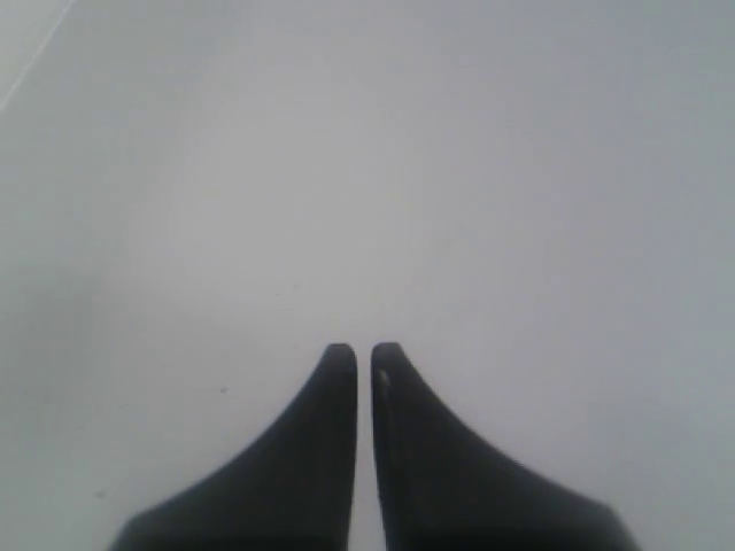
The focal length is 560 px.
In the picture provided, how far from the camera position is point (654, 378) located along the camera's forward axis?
597mm

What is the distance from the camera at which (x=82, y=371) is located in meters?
0.594

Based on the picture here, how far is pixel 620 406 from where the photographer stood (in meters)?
0.589

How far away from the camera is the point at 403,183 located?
25.96 inches

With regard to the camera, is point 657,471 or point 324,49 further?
point 324,49

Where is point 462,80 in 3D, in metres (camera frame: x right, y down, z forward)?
(0.120, -0.209, 0.700)

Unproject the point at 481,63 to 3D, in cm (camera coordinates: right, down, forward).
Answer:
(14.5, -23.2, 70.7)

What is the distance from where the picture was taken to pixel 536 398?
1.938ft

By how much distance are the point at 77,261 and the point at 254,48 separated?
1.090ft

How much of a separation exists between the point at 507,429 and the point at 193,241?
394 millimetres

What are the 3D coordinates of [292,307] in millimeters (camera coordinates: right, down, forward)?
(-79, 62, 614)

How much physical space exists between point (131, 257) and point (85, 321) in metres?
0.082

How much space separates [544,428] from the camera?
1.907ft

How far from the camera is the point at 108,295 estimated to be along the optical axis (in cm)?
62.0

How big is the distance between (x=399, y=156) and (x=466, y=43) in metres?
0.180

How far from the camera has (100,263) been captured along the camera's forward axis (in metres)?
0.632

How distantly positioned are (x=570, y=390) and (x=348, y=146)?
1.201ft

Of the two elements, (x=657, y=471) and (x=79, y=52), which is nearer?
(x=657, y=471)

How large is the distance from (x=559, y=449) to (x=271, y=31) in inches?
23.38

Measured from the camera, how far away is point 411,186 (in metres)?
0.658
